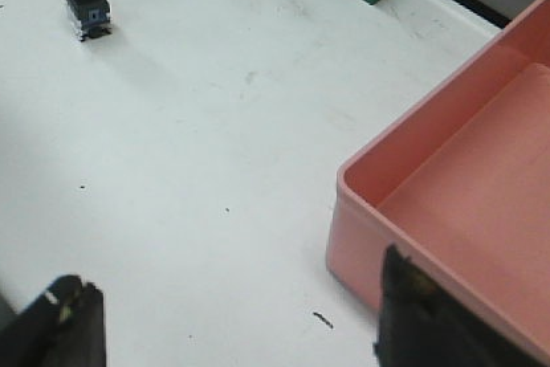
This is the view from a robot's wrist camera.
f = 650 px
the salmon-pink plastic bin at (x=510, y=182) lateral offset from jaws	right by 21.3 cm
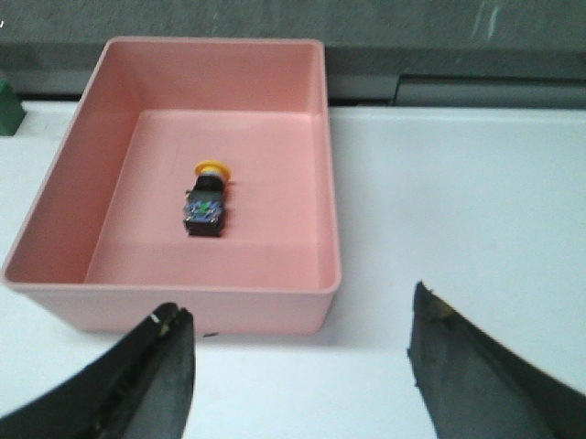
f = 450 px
the salmon-pink plastic bin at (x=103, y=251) lateral offset from jaws	left by 18.9 cm
